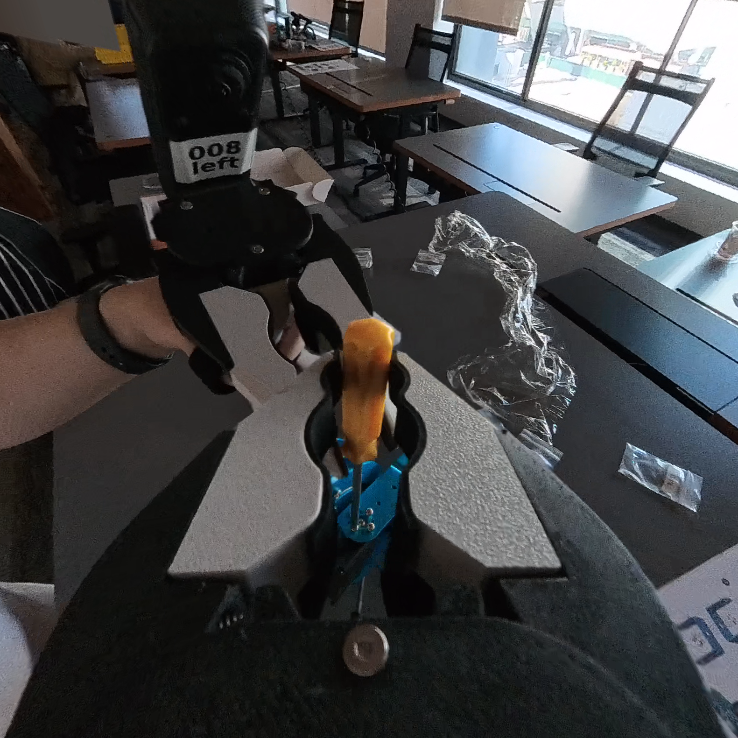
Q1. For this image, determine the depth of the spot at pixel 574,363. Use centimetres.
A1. About 43.2 cm.

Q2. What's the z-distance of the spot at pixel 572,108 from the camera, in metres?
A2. About 3.531 m.

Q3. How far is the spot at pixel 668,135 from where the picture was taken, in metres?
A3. About 2.001 m.

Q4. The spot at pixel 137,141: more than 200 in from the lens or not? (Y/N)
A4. N.

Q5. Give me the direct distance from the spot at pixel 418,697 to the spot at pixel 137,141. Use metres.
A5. About 2.483 m.

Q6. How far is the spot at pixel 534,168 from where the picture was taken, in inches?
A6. About 76.3 in.

